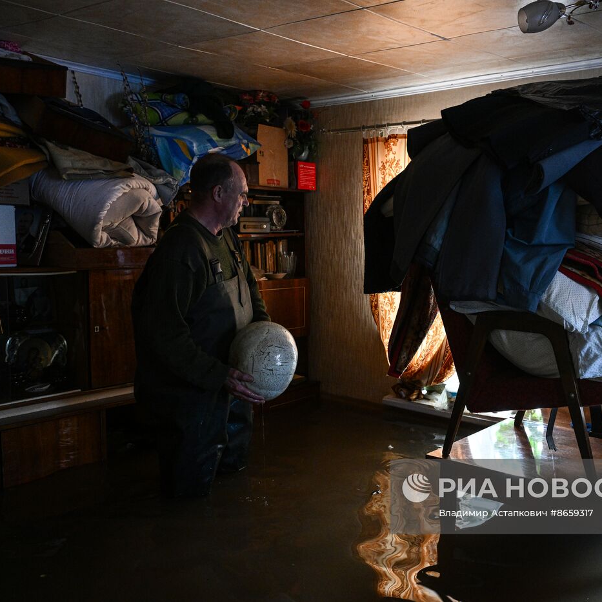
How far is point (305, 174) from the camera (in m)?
5.426
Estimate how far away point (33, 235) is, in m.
3.928
